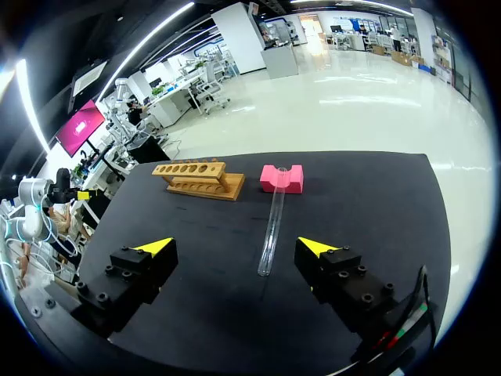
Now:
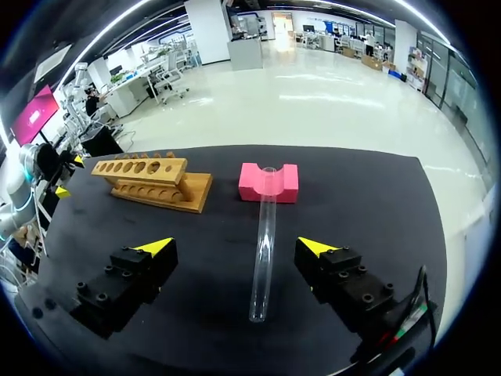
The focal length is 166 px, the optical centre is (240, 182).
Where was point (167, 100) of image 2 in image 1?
[210, 110]
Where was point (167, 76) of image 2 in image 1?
[207, 87]
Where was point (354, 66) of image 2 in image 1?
[385, 63]
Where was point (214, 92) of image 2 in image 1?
[254, 100]
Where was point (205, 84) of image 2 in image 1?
[245, 94]
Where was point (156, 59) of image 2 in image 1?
[195, 71]
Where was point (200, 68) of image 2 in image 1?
[238, 78]
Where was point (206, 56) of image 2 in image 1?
[242, 66]
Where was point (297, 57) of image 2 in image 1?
[331, 60]
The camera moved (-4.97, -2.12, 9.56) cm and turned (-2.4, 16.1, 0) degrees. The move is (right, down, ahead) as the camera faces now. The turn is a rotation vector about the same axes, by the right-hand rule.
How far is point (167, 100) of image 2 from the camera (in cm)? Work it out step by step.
In image 1: (210, 110)
Lens distortion: too large to triangulate
Depth by eye ≈ 272.7 cm
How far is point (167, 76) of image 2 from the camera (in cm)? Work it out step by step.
In image 1: (207, 87)
Lens distortion: too large to triangulate
Depth by eye ≈ 250.9 cm
